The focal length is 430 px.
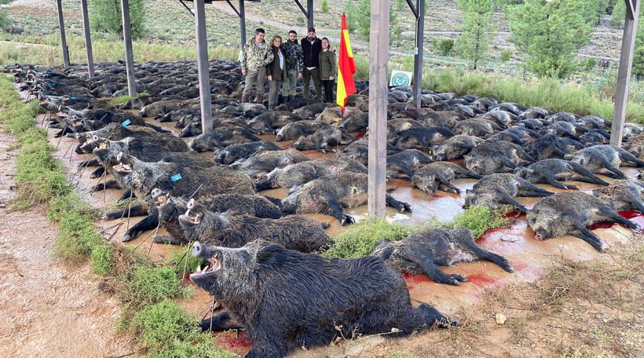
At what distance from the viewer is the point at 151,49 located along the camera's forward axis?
31078 millimetres

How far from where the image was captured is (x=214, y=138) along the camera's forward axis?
8.55m

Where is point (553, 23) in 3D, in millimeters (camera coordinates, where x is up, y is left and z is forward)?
(8684, -12921, 24125)

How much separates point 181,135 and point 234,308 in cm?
739

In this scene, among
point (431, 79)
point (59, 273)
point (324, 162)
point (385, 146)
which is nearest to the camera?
point (59, 273)

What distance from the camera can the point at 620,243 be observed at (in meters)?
4.64

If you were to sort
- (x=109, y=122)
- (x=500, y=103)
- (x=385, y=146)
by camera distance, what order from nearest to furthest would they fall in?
(x=385, y=146)
(x=109, y=122)
(x=500, y=103)

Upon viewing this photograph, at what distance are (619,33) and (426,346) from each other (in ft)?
188

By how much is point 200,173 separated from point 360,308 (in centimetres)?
320

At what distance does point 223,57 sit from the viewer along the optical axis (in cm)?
2909

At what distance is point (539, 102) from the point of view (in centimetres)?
1313

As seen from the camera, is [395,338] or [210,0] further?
[210,0]

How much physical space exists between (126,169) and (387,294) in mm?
3192

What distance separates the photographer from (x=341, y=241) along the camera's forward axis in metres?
4.15

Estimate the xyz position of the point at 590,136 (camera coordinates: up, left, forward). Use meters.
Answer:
(0.85, -5.45, 8.75)

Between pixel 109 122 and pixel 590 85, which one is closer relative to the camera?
pixel 109 122

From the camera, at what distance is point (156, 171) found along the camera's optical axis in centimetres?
495

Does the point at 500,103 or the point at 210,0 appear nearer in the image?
the point at 500,103

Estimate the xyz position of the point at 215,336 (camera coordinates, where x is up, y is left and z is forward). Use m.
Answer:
(-1.13, 0.76, 3.10)

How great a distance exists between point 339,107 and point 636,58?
24624 mm

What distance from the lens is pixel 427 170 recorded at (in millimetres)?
6449

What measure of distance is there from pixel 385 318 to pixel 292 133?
6804 millimetres

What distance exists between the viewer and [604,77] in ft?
52.4
